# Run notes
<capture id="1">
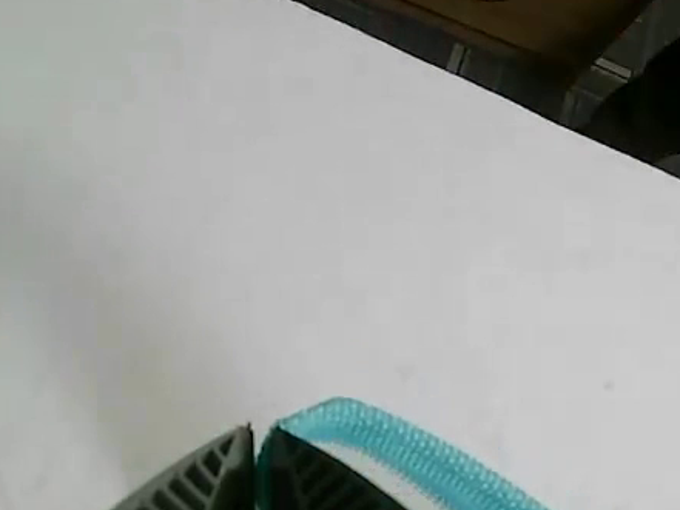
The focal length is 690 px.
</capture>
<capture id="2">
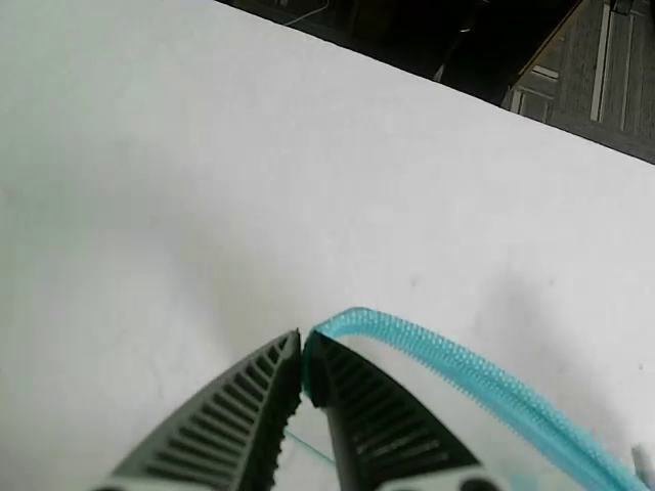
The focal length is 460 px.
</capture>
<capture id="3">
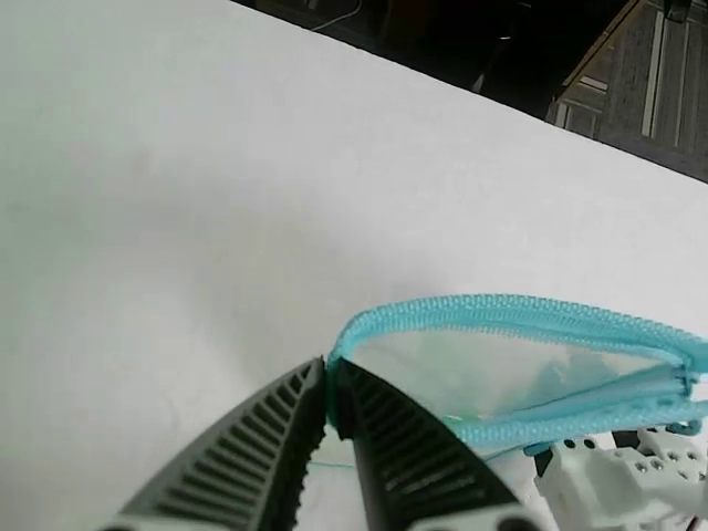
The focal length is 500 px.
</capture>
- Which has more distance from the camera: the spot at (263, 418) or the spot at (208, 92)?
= spot at (208, 92)
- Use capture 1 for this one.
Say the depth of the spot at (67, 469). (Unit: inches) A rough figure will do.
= 11
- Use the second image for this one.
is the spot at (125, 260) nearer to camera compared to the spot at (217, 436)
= no
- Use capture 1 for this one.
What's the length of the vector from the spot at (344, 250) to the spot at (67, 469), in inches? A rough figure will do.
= 6
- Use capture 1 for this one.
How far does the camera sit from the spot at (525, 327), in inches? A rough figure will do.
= 13
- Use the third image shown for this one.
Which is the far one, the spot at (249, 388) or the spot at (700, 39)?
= spot at (700, 39)
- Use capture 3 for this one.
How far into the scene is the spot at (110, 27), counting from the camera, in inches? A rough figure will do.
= 15
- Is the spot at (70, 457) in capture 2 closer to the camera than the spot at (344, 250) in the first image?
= yes
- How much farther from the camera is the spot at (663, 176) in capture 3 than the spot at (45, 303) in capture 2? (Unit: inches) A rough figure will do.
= 5
